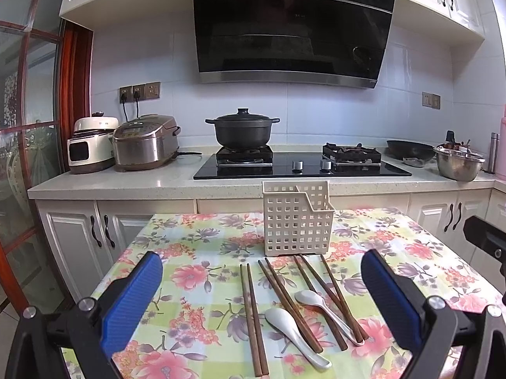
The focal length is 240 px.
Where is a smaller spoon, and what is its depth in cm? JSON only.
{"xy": [277, 317], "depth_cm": 31.8}
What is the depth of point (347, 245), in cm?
53.3
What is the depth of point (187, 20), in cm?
102.1
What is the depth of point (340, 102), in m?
1.20
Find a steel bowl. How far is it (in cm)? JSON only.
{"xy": [459, 166], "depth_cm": 71.2}
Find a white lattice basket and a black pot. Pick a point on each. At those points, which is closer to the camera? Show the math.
White lattice basket: pixel (298, 211), depth ≈ 46.8 cm
Black pot: pixel (242, 130), depth ≈ 86.1 cm
Comparison: 46.8 < 86.1
Closer: white lattice basket
